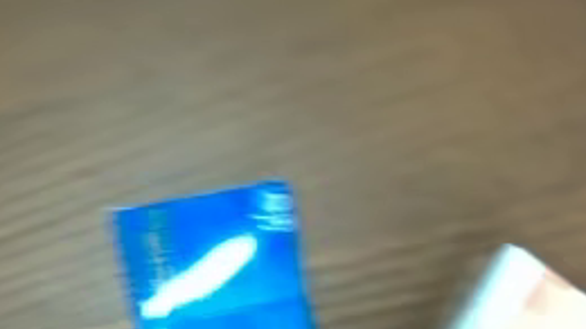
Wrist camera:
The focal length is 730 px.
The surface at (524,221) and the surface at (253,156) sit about 138mm from each other.
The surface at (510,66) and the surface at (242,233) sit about 172mm from each other.
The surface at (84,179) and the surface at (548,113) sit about 242mm from each other.
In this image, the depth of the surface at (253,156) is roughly 381mm.
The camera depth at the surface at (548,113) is 400mm.
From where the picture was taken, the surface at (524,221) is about 386mm away.
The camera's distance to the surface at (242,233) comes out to 342mm.
